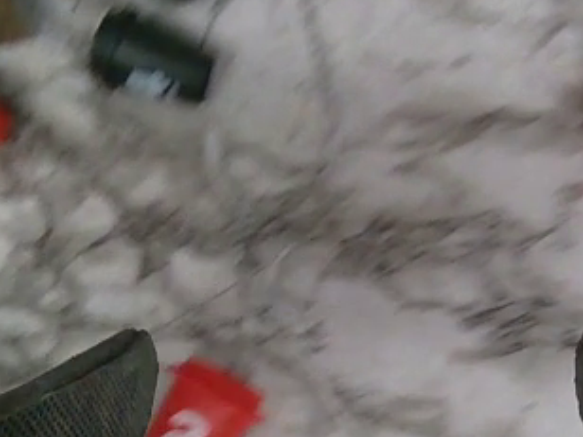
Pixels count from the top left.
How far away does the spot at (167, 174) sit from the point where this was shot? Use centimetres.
30.8 centimetres
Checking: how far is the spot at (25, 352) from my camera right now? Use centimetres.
27.8 centimetres
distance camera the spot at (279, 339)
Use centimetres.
27.9 centimetres
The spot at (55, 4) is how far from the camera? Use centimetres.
34.4 centimetres
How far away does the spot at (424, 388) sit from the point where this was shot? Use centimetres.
27.0 centimetres
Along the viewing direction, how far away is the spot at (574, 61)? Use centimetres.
33.0 centimetres
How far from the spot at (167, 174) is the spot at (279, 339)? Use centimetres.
8.3 centimetres
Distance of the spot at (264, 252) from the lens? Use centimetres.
29.3 centimetres
